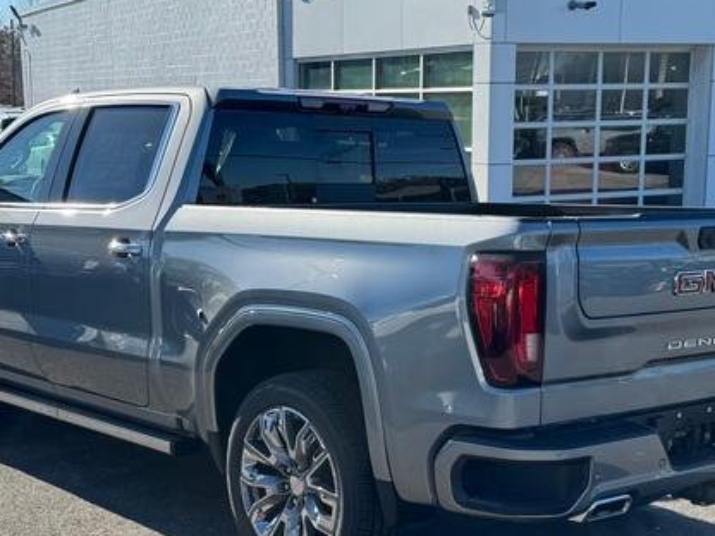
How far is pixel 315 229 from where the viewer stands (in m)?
4.34

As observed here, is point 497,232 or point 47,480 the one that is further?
point 47,480

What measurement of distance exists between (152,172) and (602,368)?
2378 millimetres

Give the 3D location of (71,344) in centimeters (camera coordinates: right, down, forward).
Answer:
(-138, 37, 552)

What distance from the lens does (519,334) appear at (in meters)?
3.68

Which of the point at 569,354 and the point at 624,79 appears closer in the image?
the point at 569,354

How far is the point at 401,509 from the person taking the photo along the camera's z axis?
13.7 feet

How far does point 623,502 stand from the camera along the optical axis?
3806mm

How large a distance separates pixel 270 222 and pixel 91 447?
2664 mm

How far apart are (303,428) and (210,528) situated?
114cm

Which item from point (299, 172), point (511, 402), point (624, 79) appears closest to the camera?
point (511, 402)

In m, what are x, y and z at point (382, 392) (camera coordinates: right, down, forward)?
(0.09, 0.44, 3.99)

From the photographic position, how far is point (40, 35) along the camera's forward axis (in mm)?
39019

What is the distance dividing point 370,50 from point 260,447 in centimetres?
1618

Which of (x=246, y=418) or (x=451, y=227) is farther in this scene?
(x=246, y=418)

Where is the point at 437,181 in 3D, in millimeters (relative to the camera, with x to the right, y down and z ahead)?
(429, -465, 6172)

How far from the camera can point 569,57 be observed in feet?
59.6

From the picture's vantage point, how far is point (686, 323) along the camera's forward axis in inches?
161

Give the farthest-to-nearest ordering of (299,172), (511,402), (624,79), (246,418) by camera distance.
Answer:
(624,79) → (299,172) → (246,418) → (511,402)

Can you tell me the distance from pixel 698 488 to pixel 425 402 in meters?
1.24

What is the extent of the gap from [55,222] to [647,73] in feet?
48.7

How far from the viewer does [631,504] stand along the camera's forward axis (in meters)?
3.87

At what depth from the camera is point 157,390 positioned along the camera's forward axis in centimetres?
507
